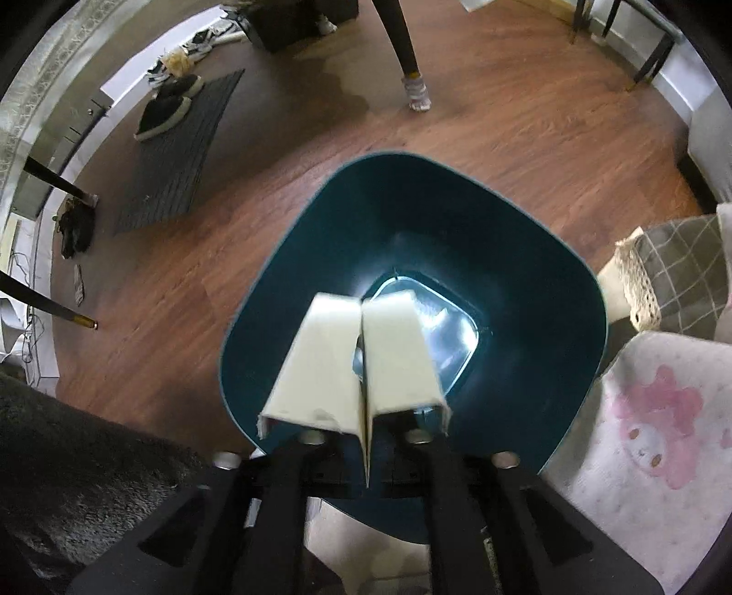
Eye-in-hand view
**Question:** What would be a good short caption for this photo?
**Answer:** Gripper above an empty bin

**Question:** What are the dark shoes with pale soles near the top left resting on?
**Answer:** They are resting on a dark ridged mat.

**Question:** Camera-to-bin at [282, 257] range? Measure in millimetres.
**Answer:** approximately 178 mm

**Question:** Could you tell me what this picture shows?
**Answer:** A gripper with two pale fingers is held over an open dark teal bin on a wood-look floor, with shoes, a mat, furniture legs and patterned fabric around it.

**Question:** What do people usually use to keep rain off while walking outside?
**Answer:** An umbrella

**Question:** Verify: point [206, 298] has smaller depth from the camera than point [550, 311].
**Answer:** no

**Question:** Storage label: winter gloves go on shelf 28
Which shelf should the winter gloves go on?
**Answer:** Shelf 28

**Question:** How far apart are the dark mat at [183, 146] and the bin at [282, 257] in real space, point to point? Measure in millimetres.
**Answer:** approximately 743 mm

